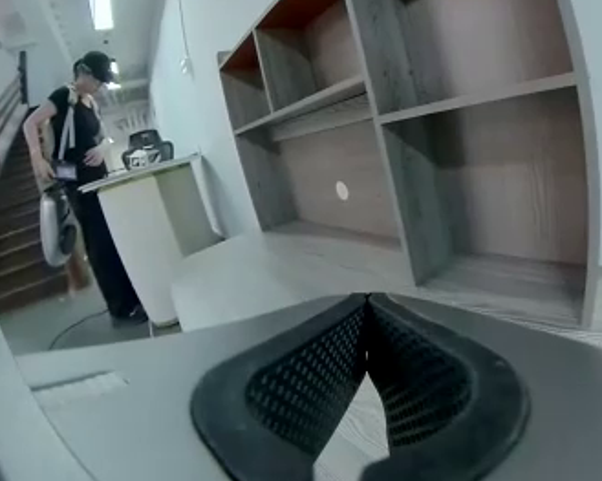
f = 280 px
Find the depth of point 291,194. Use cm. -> 94.0 centimetres
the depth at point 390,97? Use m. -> 0.334 metres
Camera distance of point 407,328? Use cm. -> 8.9 centimetres
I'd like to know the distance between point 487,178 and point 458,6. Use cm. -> 27.1 centimetres
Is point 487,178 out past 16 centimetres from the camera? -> yes
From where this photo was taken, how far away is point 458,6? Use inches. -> 9.9 inches
